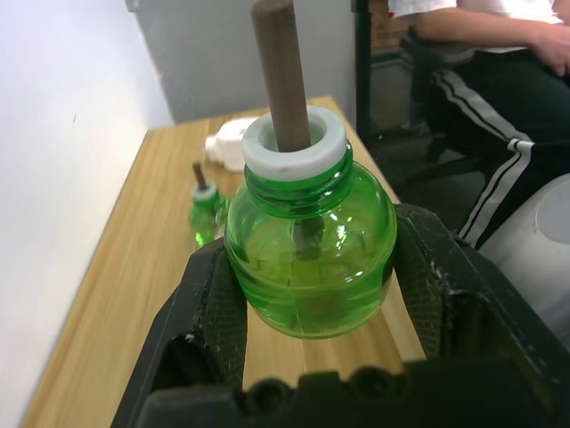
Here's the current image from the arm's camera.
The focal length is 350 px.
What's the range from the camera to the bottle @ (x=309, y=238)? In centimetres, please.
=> 8
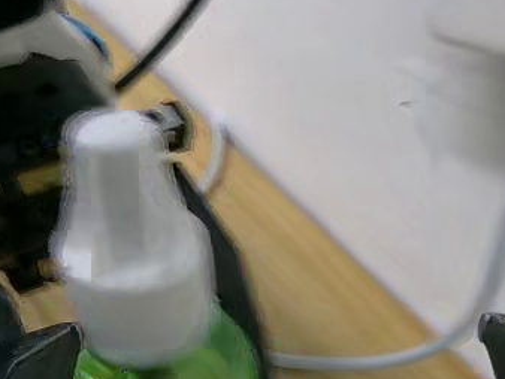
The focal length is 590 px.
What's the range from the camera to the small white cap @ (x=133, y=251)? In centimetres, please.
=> 10
